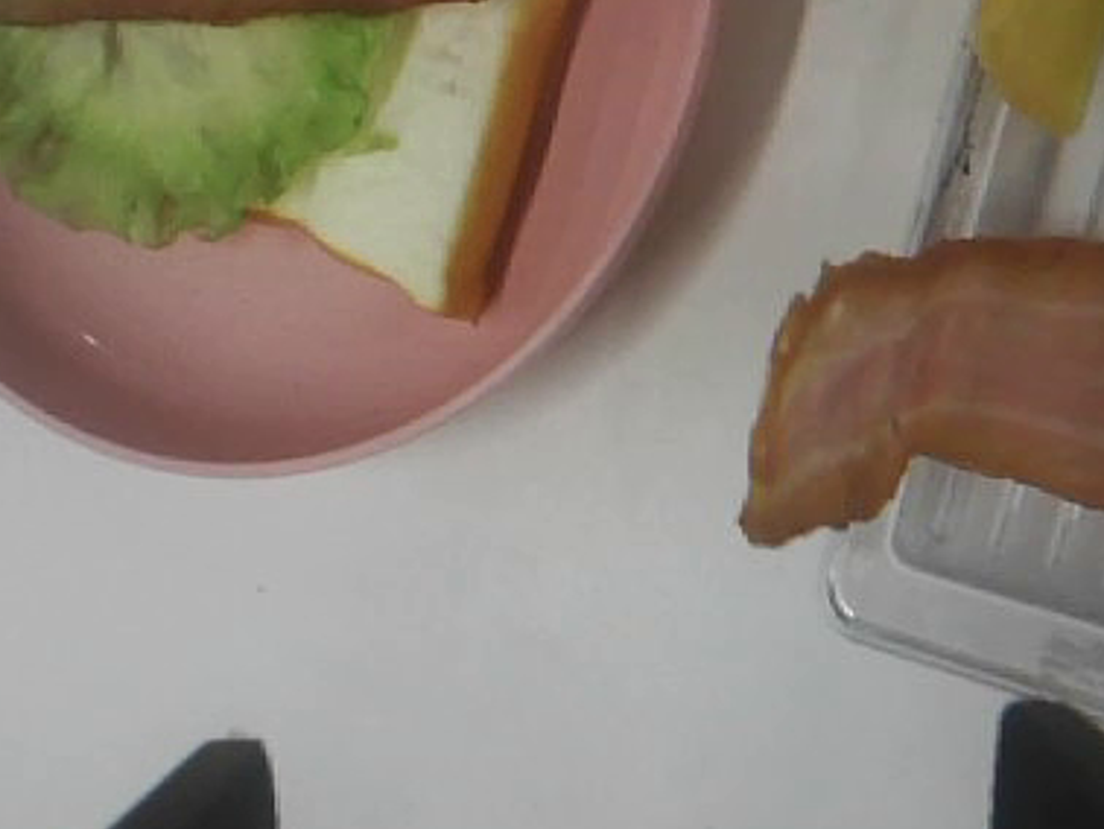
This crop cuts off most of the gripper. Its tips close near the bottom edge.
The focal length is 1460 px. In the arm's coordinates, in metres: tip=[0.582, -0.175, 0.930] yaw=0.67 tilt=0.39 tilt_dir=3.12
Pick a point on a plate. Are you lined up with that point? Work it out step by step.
Plate: pixel (229, 354)
Spot straight below the gripper: (863, 500)
Gap right in the image ~ -0.140 m
Gap up in the image ~ 0.026 m
Image right, in the arm's axes = (cos(yaw), sin(yaw)) = (cos(0.67), sin(0.67)) = (0.784, 0.621)
Image up, in the arm's axes = (-sin(yaw), cos(yaw)) = (-0.621, 0.784)
Move = gap right * image right + gap up * image up = -0.140 * (0.784, 0.621) + 0.026 * (-0.621, 0.784) = (-0.126, -0.067) m
New position = tip + move = (0.582, -0.175) + (-0.126, -0.067) = (0.456, -0.242) m
Distance to move = sqrt((-0.126)**2 + (-0.067)**2) = 0.143 m
Lined up (within 0.02 m)? 0.143 >= 0.02, so no
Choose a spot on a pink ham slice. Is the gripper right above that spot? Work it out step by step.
Pink ham slice: pixel (1020, 360)
Spot straight below the gripper: (863, 500)
Gap right in the image ~ 0.029 m
Gap up in the image ~ 0.029 m
Image right, in the arm's axes = (cos(yaw), sin(yaw)) = (cos(0.67), sin(0.67)) = (0.784, 0.621)
Image up, in the arm's axes = (-sin(yaw), cos(yaw)) = (-0.621, 0.784)
Move = gap right * image right + gap up * image up = 0.029 * (0.784, 0.621) + 0.029 * (-0.621, 0.784) = (0.005, 0.041) m
New position = tip + move = (0.582, -0.175) + (0.005, 0.041) = (0.587, -0.134) m
Distance to move = sqrt(0.005**2 + 0.041**2) = 0.041 m
Lined up (within 0.02 m)? 0.041 >= 0.02, so no
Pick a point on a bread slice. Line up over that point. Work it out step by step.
Bread slice: pixel (416, 205)
Spot straight below the gripper: (863, 500)
Gap right in the image ~ -0.089 m
Gap up in the image ~ 0.058 m
Image right, in the arm's axes = (cos(yaw), sin(yaw)) = (cos(0.67), sin(0.67)) = (0.784, 0.621)
Image up, in the arm's axes = (-sin(yaw), cos(yaw)) = (-0.621, 0.784)
Move = gap right * image right + gap up * image up = -0.089 * (0.784, 0.621) + 0.058 * (-0.621, 0.784) = (-0.106, -0.010) m
New position = tip + move = (0.582, -0.175) + (-0.106, -0.010) = (0.476, -0.185) m
Distance to move = sqrt((-0.106)**2 + (-0.010)**2) = 0.106 m
Lined up already (within 0.02 m)? 0.106 >= 0.02, so no
